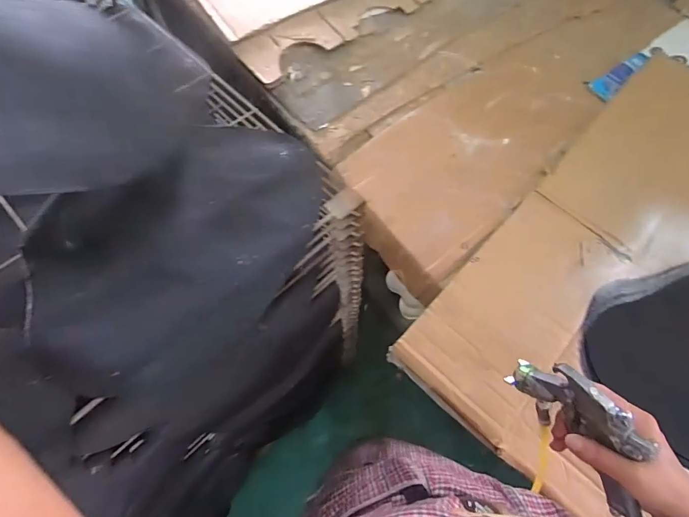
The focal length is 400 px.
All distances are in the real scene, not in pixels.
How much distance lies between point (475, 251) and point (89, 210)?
61.8 centimetres

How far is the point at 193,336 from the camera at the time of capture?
0.43 metres

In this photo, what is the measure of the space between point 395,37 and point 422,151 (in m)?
0.33

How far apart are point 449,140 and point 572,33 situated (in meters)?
0.55

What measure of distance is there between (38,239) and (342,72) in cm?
72.9

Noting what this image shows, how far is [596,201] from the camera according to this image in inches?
31.61

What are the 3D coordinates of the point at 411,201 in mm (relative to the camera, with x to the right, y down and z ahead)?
(151, -127, 876)

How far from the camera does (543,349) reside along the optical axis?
0.69 metres

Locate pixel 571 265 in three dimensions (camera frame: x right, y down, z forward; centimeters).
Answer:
(44.1, 1.4, 73.8)

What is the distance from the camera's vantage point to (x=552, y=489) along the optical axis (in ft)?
2.00

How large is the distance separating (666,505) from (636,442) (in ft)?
0.18

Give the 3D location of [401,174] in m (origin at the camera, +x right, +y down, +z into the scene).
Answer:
(0.133, -0.190, 0.902)

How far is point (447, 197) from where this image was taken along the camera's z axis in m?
0.86

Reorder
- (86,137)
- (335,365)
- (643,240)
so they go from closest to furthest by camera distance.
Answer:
(86,137), (643,240), (335,365)

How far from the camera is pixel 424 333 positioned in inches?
28.70

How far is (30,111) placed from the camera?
0.31 meters

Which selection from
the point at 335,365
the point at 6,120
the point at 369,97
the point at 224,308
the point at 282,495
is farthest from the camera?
the point at 282,495

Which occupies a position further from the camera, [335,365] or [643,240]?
[335,365]

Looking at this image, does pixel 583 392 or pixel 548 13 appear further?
pixel 548 13

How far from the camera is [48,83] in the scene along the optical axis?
332mm

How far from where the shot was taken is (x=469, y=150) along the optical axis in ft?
2.88

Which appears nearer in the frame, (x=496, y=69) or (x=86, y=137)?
(x=86, y=137)

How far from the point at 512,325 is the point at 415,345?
0.18 m
